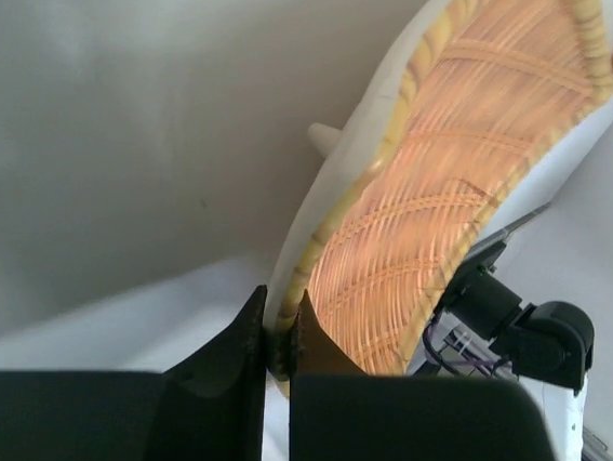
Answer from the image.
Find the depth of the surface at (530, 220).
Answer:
0.588 meters.
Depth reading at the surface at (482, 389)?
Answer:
0.033 meters.
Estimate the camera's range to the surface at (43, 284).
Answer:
0.099 meters.
